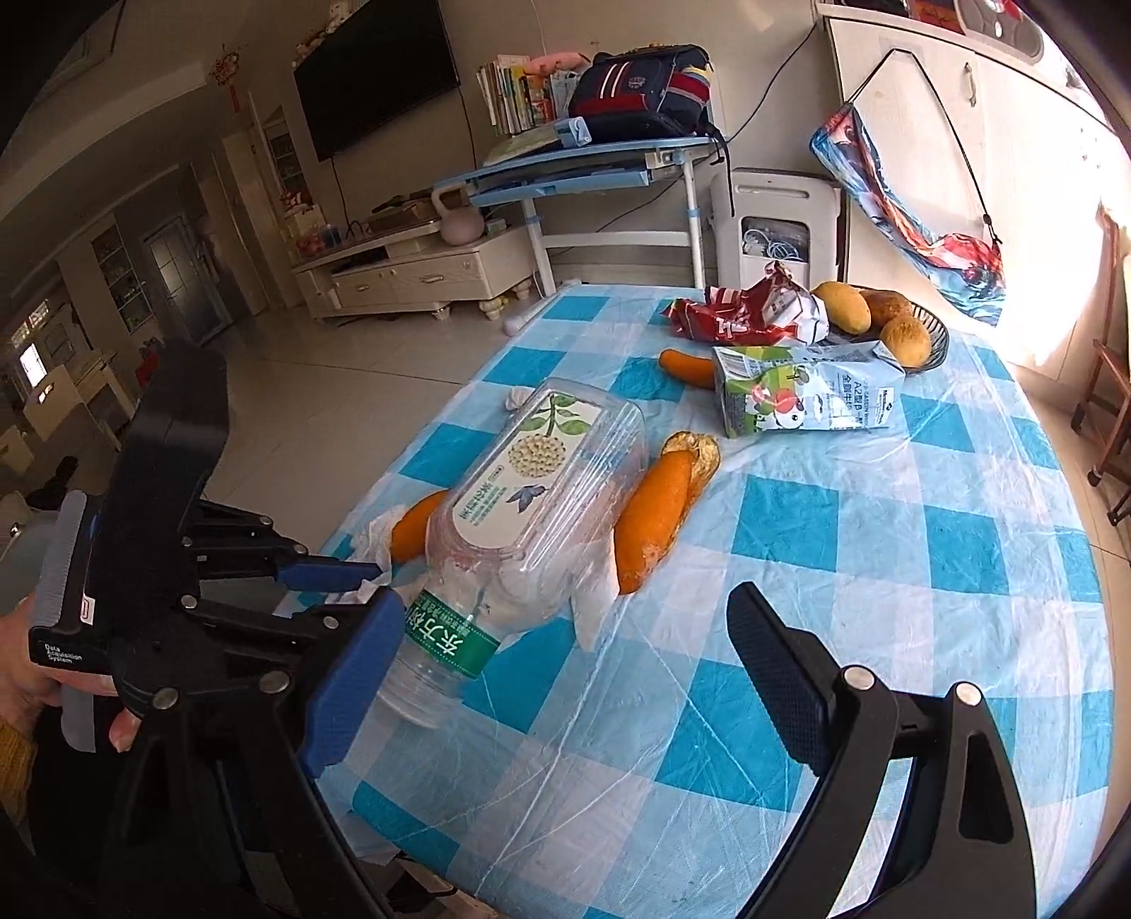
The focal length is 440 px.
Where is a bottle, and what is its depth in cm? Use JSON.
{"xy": [516, 534], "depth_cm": 15.5}
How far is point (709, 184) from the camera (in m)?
1.021
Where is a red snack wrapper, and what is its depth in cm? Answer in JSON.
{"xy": [775, 311], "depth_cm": 28.0}
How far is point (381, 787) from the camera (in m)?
0.138
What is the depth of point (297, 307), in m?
2.916
